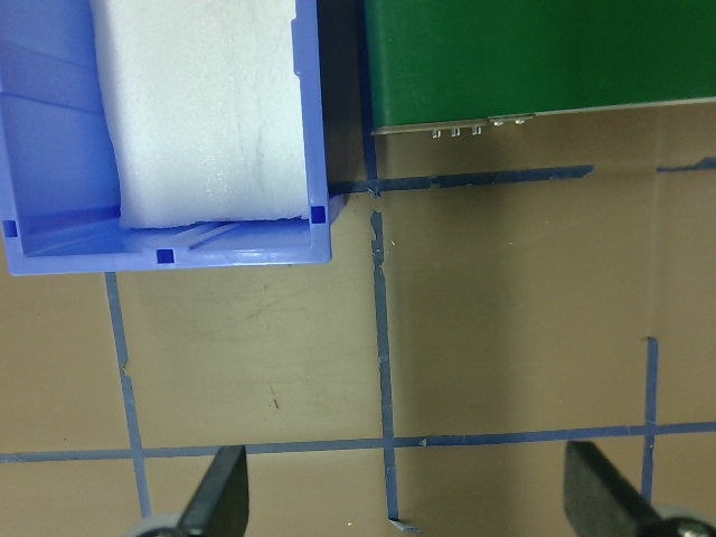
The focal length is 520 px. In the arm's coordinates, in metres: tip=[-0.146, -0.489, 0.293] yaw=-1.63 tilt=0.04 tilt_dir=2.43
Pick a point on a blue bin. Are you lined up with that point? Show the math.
Blue bin: pixel (58, 167)
Spot straight below the gripper: (385, 286)
Error right in the image: about -0.223 m
Error up in the image: about 0.103 m
Image right, in the arm's axes = (cos(yaw), sin(yaw)) = (cos(-1.63), sin(-1.63)) = (-0.059, -0.998)
Image up, in the arm's axes = (-sin(yaw), cos(yaw)) = (0.998, -0.059)
Move = error right * image right + error up * image up = -0.223 * (-0.059, -0.998) + 0.103 * (0.998, -0.059) = (0.116, 0.216) m
Goal = tip + move = (-0.146, -0.489) + (0.116, 0.216) = (-0.030, -0.273) m
Distance to move = sqrt(0.116^2 + 0.216^2) = 0.245 m
Lined up (within 0.02 m)? 0.245 >= 0.02, so no
